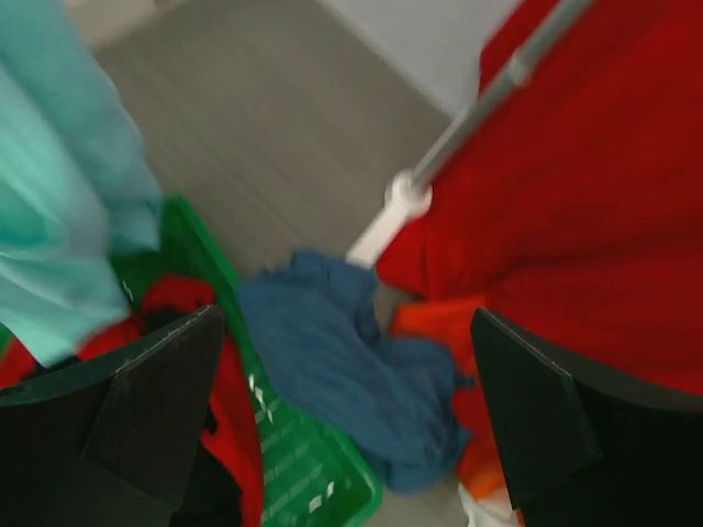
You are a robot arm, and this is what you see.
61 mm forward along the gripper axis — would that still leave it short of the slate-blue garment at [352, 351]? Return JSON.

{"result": true}

